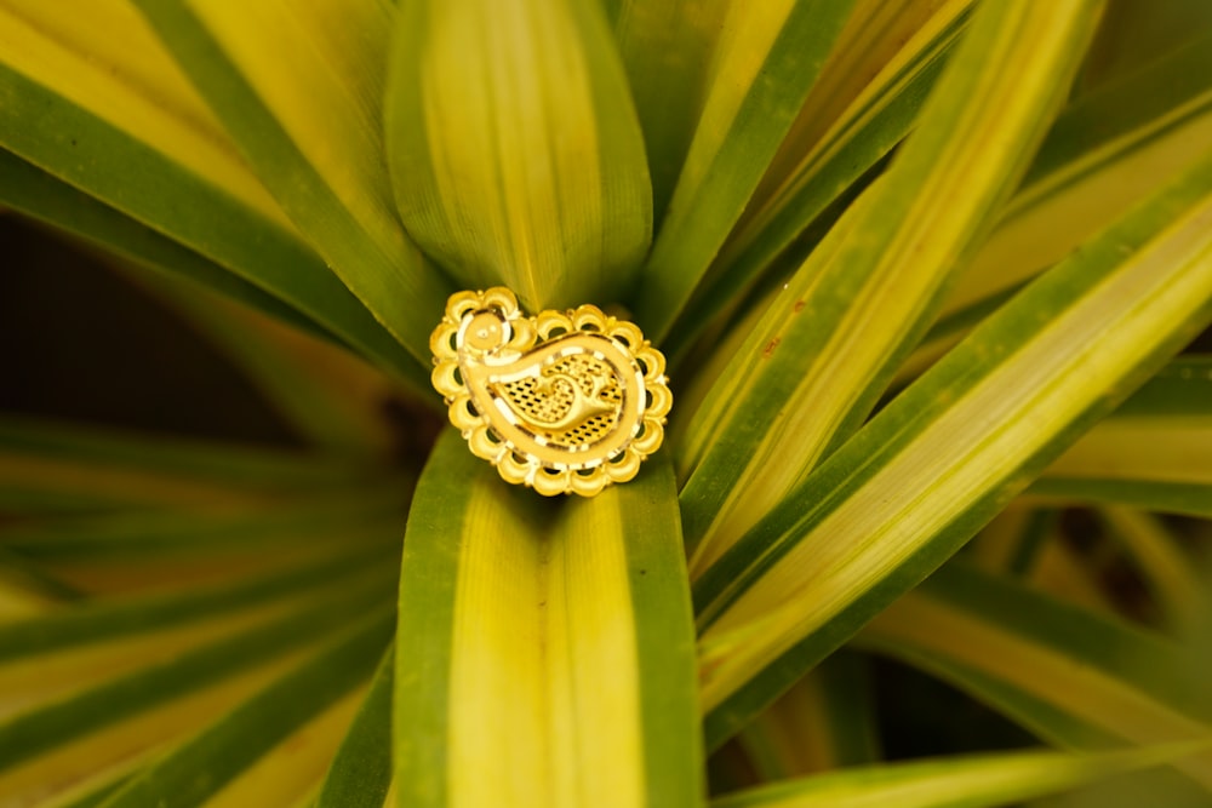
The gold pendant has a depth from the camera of 5.2 in.
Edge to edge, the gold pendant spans 0.9 in.
